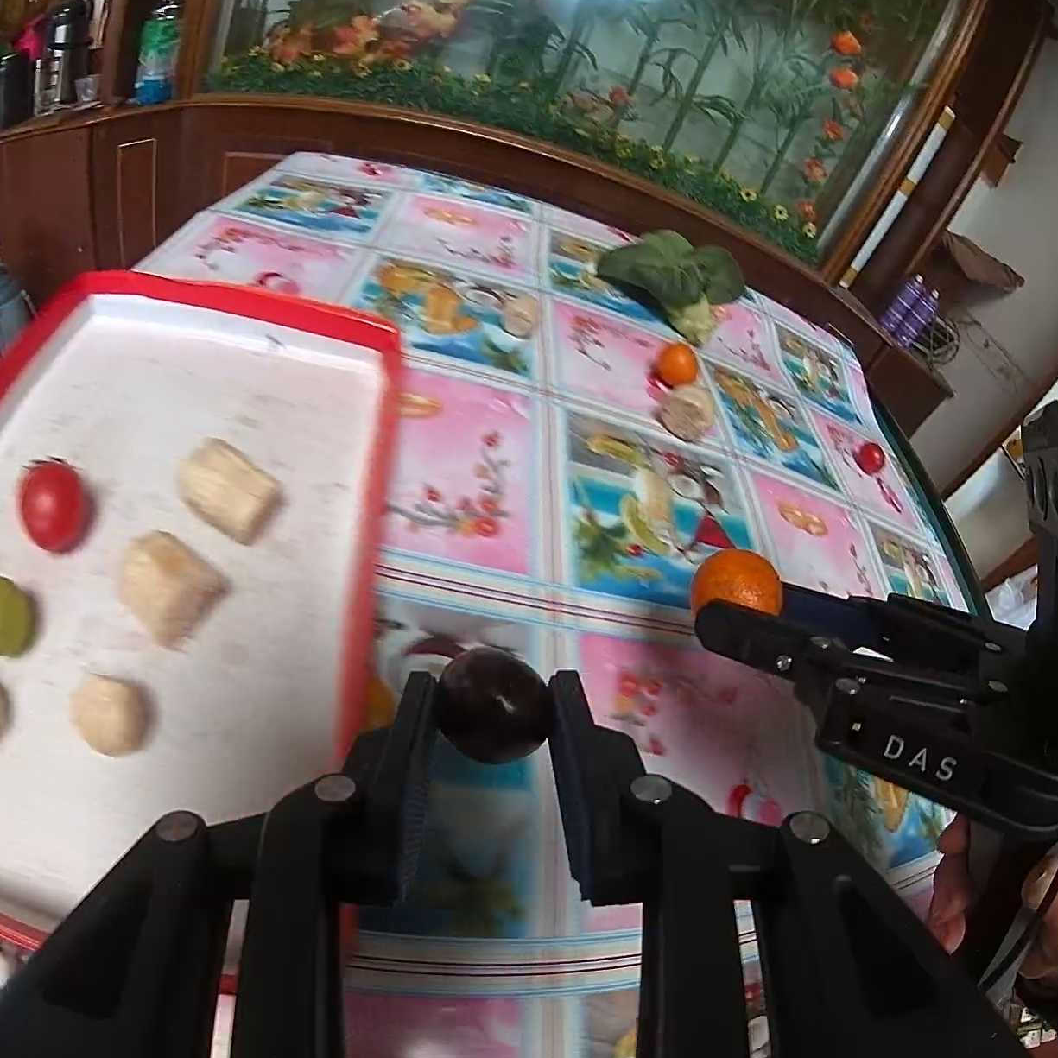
From this photo, how wide is the dark plum @ 496,705? About 2.6 cm, judging by the image.
What is the true 3D distance from the red tray @ 377,440 to the dark plum @ 496,705? I'd say 16.0 cm.
Who is nearer to the camera, the red tray @ 377,440 or the red tomato @ 53,506? The red tomato sits closer.
How much distance separates the camera from the dark plum @ 496,705? 10.4 cm.
